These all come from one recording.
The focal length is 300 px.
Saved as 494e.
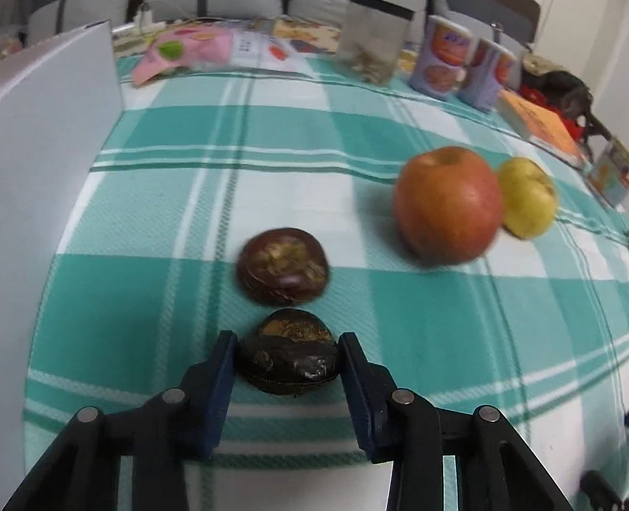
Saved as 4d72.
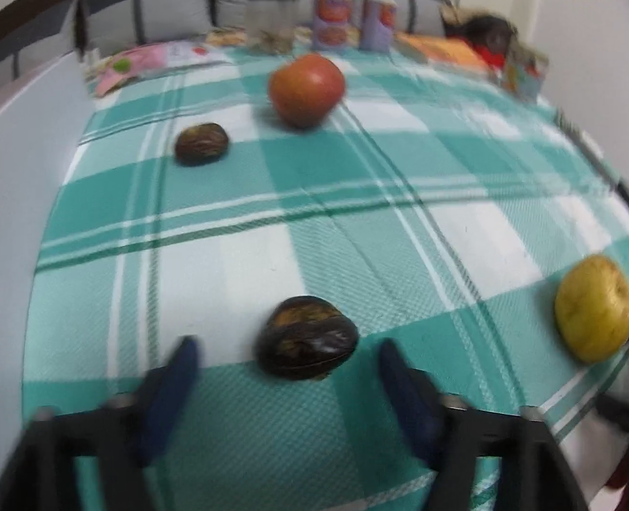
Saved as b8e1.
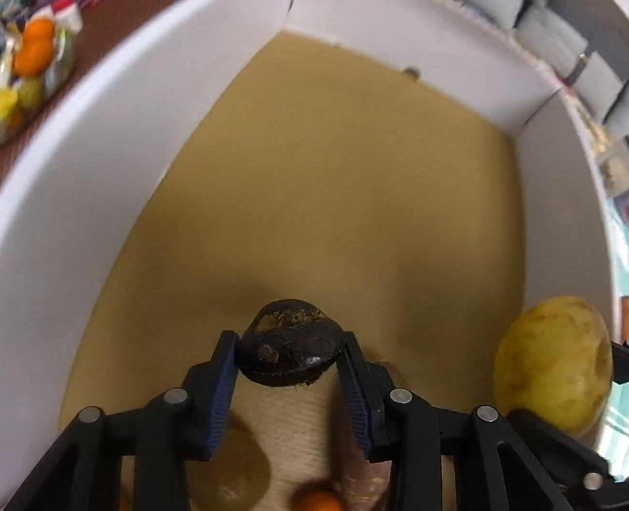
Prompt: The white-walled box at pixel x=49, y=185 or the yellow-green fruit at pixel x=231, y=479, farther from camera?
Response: yellow-green fruit

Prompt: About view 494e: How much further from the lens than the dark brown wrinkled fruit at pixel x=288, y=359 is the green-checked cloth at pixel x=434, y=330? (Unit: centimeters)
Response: 4.8

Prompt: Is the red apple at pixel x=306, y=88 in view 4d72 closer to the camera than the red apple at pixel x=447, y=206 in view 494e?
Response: No

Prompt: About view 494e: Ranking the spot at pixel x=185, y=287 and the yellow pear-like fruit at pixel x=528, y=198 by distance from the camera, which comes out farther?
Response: yellow pear-like fruit at pixel x=528, y=198

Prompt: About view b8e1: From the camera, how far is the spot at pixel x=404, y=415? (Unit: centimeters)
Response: 6.9

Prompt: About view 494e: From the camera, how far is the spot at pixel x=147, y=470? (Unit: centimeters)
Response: 4.4

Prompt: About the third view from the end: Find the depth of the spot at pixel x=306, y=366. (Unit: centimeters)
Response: 9.8

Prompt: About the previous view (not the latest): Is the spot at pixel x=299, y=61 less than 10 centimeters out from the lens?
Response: No

